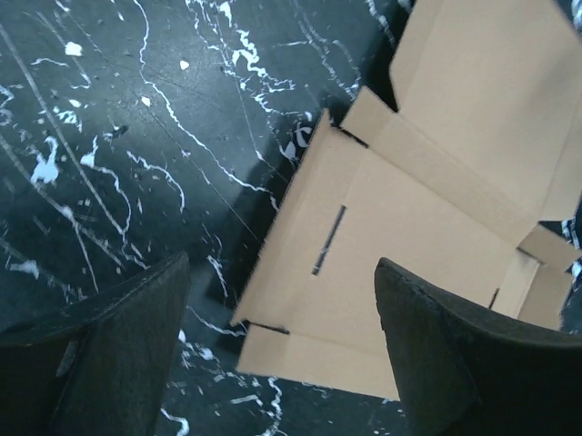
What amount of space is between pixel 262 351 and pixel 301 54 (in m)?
0.176

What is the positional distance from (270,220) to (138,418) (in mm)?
132

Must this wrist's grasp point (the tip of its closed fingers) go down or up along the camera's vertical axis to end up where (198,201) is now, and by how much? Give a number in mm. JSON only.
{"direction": "up", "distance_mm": 29}

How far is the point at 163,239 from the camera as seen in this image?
0.625ft

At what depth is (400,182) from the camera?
0.832 ft

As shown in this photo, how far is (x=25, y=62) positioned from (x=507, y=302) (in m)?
0.403

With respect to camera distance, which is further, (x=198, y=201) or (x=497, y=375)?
(x=198, y=201)

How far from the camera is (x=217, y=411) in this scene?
0.223 metres

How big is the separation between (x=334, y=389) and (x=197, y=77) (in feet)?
0.753

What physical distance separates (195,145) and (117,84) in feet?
0.149

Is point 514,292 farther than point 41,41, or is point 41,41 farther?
point 514,292

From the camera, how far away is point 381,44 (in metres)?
0.227

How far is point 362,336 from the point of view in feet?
0.865

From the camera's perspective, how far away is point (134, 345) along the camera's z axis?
0.320ft

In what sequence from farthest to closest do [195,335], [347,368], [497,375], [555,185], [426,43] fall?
1. [555,185]
2. [347,368]
3. [426,43]
4. [195,335]
5. [497,375]

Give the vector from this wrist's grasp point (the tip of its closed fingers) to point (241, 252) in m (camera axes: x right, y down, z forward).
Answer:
(-0.024, 0.000, 0.062)

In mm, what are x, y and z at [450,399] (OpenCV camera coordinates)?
(38, 41, 81)

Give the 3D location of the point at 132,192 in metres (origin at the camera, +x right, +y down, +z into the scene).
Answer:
(-0.077, -0.014, 0.180)

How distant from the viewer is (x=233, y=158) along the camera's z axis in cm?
19.9

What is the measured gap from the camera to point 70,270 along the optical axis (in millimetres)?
174

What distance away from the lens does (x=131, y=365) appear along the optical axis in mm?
96

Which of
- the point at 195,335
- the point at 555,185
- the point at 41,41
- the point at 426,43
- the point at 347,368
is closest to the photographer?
the point at 41,41

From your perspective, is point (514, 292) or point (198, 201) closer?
point (198, 201)

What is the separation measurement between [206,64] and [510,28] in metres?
0.244

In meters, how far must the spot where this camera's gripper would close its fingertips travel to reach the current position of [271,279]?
0.073

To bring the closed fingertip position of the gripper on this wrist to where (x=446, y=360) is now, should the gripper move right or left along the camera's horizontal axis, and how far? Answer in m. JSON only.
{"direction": "right", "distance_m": 0.040}

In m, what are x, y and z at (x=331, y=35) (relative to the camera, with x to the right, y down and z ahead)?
(0.028, -0.110, 0.211)
